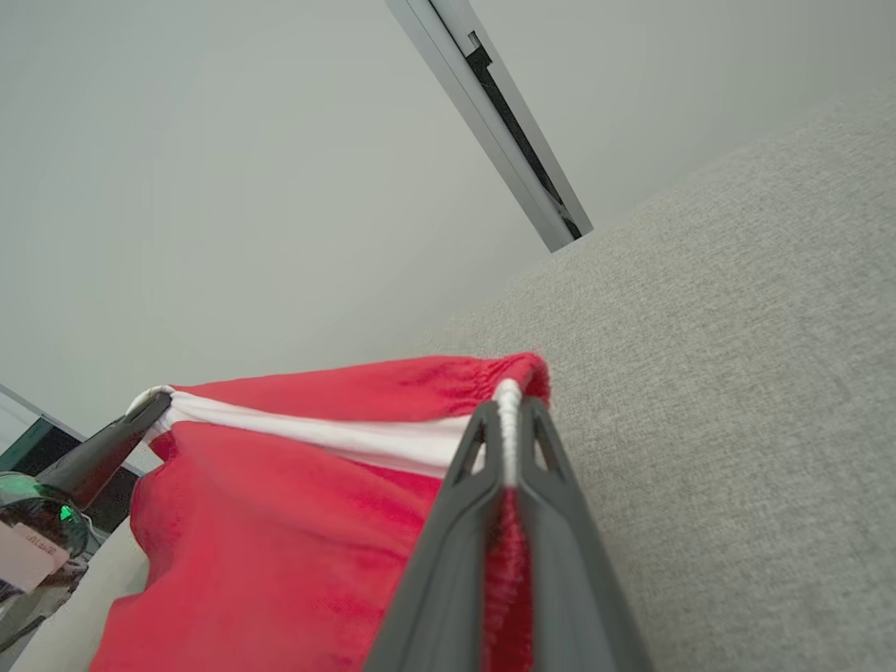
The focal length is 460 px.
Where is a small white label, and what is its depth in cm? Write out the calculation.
Pixel: (41, 542)
Edges: (25, 525), (63, 564)
Apparent span = √((63 − 25)² + (564 − 525)²) = 54 px
Real span ≈ 2.8 cm
Depth = focal length × real span / apparent span = 460 × 2.8 / 54 = 23.9 cm
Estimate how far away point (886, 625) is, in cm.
9.0
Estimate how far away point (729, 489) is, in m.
0.127
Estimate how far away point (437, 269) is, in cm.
64.4
